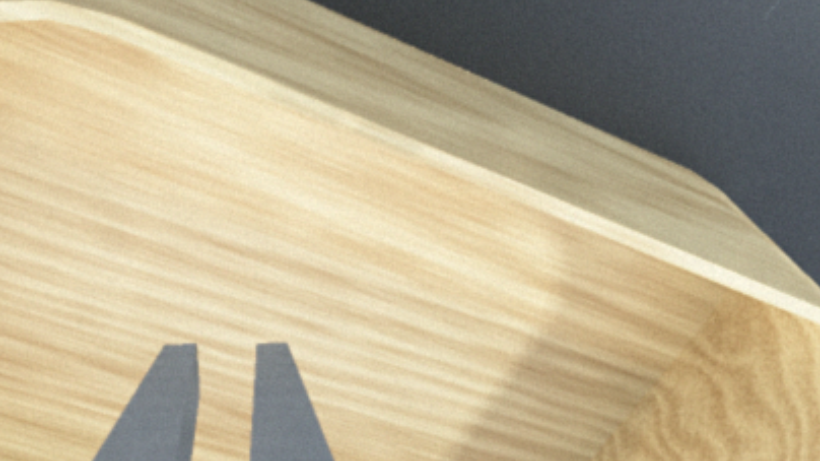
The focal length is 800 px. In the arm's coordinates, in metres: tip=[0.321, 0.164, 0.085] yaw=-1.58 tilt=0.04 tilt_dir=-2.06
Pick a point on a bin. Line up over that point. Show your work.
Bin: at (270, 222)
Spot straight below the gripper: (236, 178)
Error right in the image ≈ 0.007 m
Error up in the image ≈ -0.012 m
Image right, in the arm's axes = (cos(yaw), sin(yaw)) = (cos(-1.58), sin(-1.58)) = (-0.009, -1.000)
Image up, in the arm's axes = (-sin(yaw), cos(yaw)) = (1.000, -0.009)
Move = error right * image right + error up * image up = 0.007 * (-0.009, -1.000) + (-0.012) * (1.000, -0.009) = (-0.012, -0.007) m
Target = tip + move = (0.321, 0.164) + (-0.012, -0.007) = (0.309, 0.157) m
Length of the move = sqrt((-0.012)^2 + (-0.007)^2) = 0.014 m
Lined up before moving (within 0.02 m)? 0.014 < 0.02, so yes
